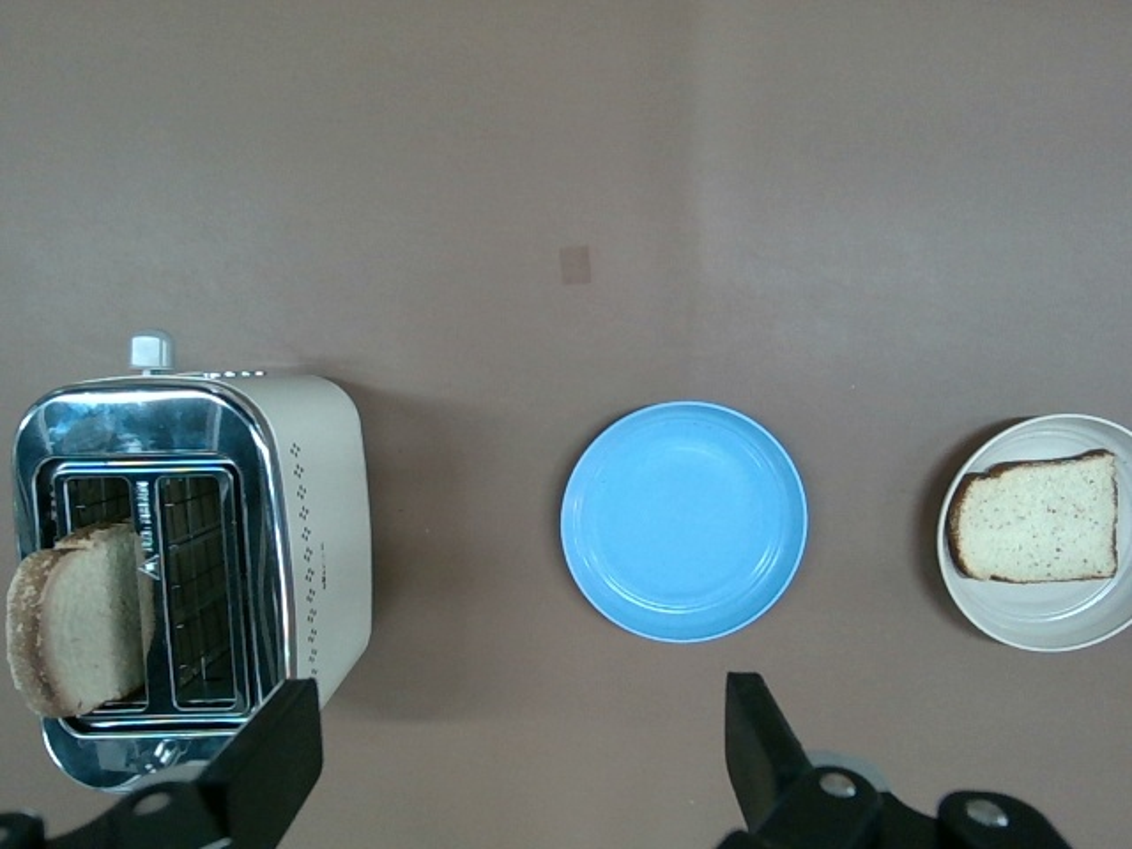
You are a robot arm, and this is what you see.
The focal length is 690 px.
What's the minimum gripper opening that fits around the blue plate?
Approx. 19.9 cm.
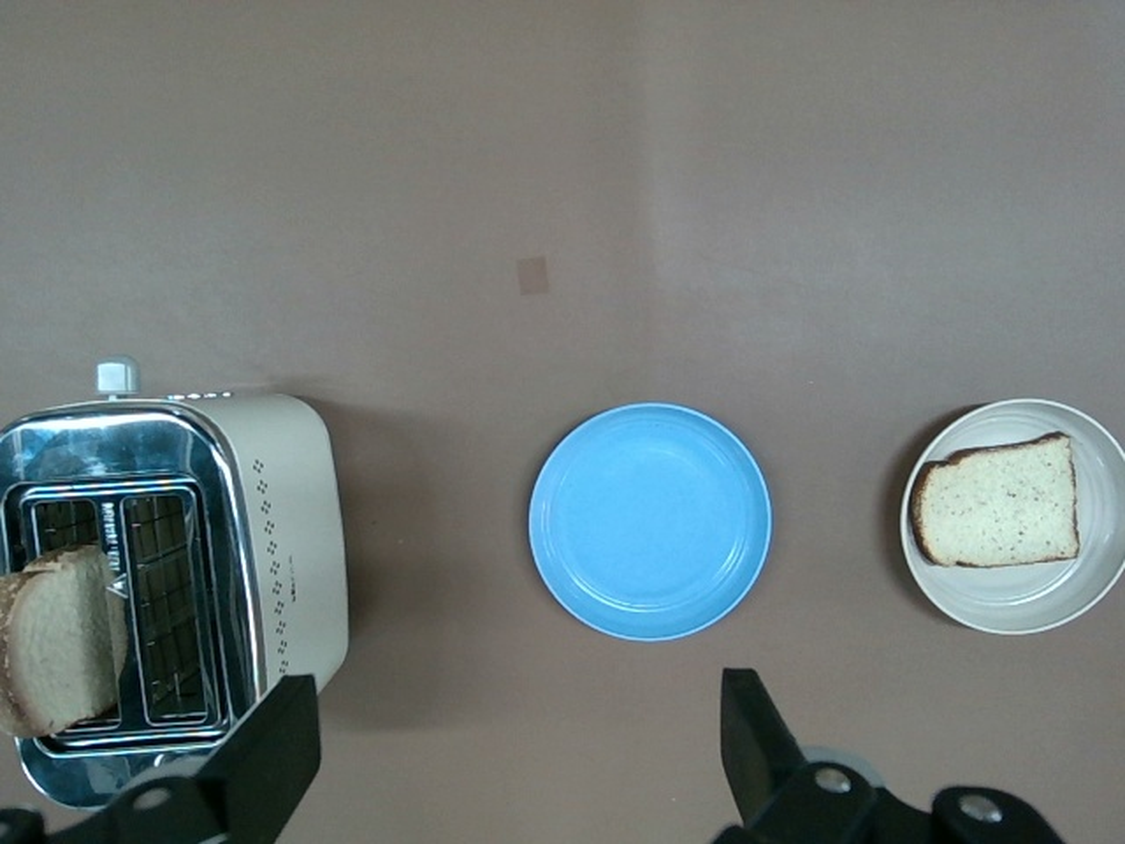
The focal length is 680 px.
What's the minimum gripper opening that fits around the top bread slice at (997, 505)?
Approx. 9.9 cm.
